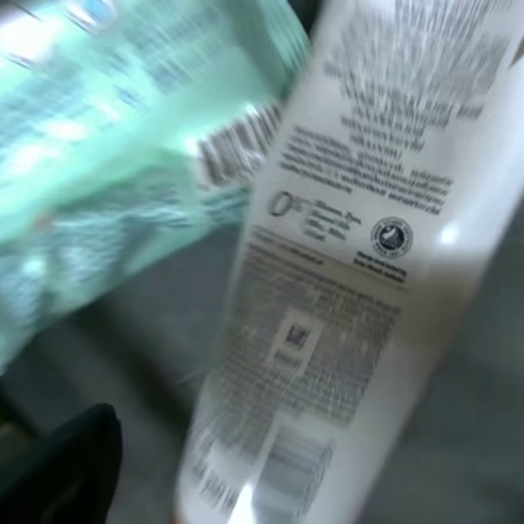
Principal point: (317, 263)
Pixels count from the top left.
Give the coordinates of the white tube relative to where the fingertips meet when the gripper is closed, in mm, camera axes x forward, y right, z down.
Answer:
(3, 27, -72)
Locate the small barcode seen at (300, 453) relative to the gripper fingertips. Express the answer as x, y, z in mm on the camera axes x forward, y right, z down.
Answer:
(11, -3, 9)
